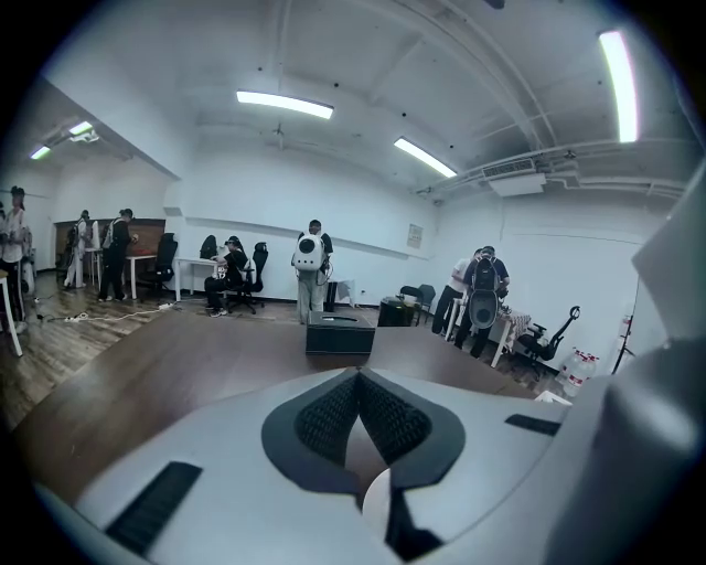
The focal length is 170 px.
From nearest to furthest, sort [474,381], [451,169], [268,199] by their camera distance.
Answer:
[474,381] → [451,169] → [268,199]

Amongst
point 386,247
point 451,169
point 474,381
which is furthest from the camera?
point 386,247

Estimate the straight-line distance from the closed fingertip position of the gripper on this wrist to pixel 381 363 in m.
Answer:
0.466

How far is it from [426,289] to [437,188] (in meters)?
2.565

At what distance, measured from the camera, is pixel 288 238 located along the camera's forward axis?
3321 mm

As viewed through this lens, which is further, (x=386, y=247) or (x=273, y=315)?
(x=386, y=247)

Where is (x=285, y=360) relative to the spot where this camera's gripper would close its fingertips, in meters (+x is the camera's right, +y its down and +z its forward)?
(-0.224, 0.174, 0.341)

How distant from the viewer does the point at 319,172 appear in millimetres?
3180

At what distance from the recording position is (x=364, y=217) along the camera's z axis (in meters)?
3.748

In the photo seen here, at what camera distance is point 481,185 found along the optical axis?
3.043 metres

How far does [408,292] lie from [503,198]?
9.879ft

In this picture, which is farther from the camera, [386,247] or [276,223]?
[386,247]

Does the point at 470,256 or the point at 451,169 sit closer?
the point at 451,169

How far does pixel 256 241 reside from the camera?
309.9 centimetres

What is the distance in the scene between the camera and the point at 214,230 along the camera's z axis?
8.931ft

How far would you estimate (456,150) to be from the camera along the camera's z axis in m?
2.470

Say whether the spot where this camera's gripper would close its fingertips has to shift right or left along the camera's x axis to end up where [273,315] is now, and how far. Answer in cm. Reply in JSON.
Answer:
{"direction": "left", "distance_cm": 148.3}

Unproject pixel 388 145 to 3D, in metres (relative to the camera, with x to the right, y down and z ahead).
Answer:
(0.627, -2.791, 2.742)

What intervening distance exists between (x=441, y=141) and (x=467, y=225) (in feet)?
6.690

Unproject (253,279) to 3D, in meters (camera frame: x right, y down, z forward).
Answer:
(-1.790, -0.080, 2.598)

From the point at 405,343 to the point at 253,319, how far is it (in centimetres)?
251.5

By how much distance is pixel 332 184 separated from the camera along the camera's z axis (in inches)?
131.37

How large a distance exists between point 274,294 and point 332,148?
3.291m

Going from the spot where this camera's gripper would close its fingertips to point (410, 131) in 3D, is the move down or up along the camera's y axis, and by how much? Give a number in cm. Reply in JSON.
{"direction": "up", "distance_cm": 281.5}

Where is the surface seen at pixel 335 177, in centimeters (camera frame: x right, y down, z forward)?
(-47.8, -238.7, 332.2)

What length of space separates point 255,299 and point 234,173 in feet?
8.833

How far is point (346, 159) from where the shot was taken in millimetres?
3187
